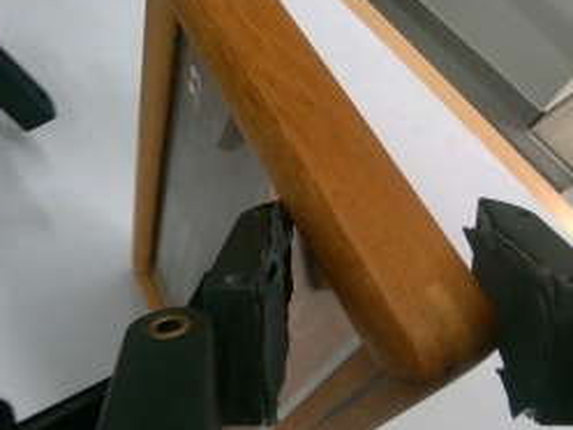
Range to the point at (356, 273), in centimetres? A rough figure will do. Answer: 8 centimetres
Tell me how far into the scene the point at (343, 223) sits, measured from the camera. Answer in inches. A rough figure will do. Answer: 3 inches
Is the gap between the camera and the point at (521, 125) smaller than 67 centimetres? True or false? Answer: false
